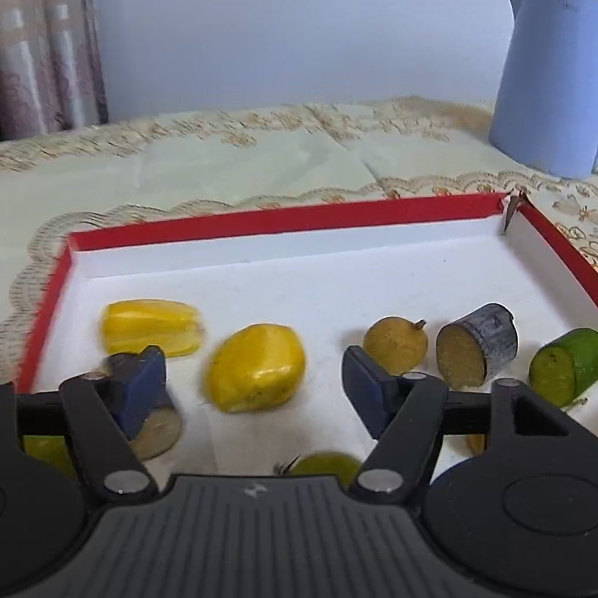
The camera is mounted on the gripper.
If a reach ended at the yellow mango at pixel (255, 368) instead of the blue kettle at pixel (557, 77), which way must the arm go to fix it, left or right? -> Right
To move the view from the brown longan at pixel (393, 342) over to the yellow mango at pixel (255, 368), should the camera pan left or right? -> Left
With equal real widths, which would appear narrower in the image: the blue kettle at pixel (557, 77) or the yellow mango at pixel (255, 368)? -> The blue kettle
Does the brown longan at pixel (393, 342) lie within pixel columns 0 to width / 2? -> No
Suppose the dark sugarcane stub at pixel (478, 342) and the blue kettle at pixel (557, 77) were shifted, keeping their distances from the camera, so it looked straight through both. Which would be at the back, the blue kettle at pixel (557, 77) or the dark sugarcane stub at pixel (478, 342)? -> The blue kettle
A scan reads the image's pixels row by row starting from the bottom. Which does it reach first, the blue kettle at pixel (557, 77) or the yellow mango at pixel (255, 368)? -> The yellow mango
